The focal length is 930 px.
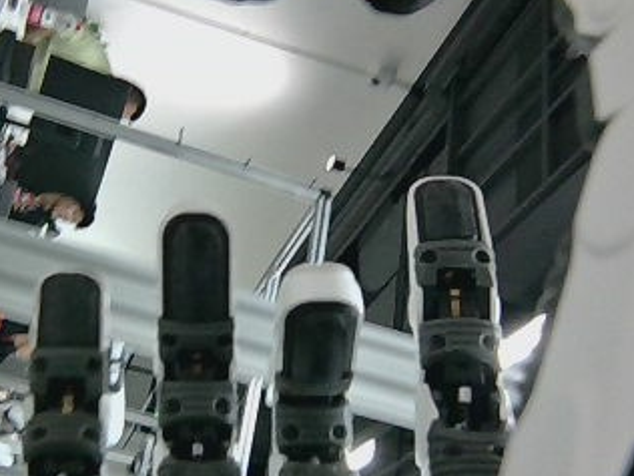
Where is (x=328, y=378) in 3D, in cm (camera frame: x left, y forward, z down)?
(-0.3, 21.9, 3.3)

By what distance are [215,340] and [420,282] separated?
48mm

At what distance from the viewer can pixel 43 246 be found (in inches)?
25.80

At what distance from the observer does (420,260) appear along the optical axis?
21.3 cm

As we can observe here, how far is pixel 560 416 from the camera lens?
0.320 feet

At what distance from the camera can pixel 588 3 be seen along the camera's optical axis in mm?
131

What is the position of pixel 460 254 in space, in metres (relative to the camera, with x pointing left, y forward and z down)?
(-0.031, 0.209, 0.004)

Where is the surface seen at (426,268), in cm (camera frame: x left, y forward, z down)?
(-2.4, 21.1, 0.7)

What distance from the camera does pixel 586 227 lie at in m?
0.11

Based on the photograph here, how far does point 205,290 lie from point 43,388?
0.140 ft

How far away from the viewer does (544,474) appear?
96 mm

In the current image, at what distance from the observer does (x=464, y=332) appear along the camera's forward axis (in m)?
0.20

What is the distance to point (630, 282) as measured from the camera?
9.8cm

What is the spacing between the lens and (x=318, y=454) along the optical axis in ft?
0.71
